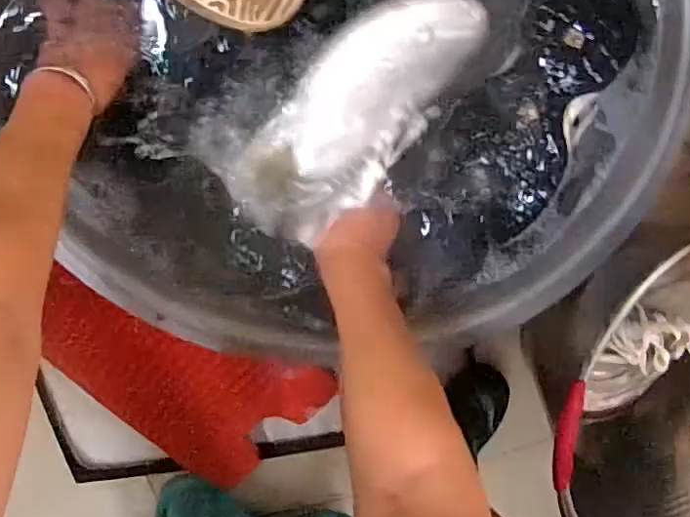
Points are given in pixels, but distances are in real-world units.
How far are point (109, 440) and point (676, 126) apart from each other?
0.764 meters

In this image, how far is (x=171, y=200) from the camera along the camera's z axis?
0.498 m

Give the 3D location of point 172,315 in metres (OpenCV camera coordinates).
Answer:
(-0.148, 0.049, 0.499)

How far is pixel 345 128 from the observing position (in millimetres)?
479

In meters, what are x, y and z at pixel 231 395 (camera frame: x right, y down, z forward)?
(-0.132, 0.162, 0.689)

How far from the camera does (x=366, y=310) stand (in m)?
0.447

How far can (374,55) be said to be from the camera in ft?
1.450

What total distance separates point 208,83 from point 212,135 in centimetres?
5.7

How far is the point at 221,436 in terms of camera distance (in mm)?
705

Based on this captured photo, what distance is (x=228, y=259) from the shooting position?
517mm

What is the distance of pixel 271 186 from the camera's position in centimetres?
51.3

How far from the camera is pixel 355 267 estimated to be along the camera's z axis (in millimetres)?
473

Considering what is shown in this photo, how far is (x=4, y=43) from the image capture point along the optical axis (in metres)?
0.422

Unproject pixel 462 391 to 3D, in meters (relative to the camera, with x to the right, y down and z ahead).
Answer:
(0.146, 0.158, 0.704)
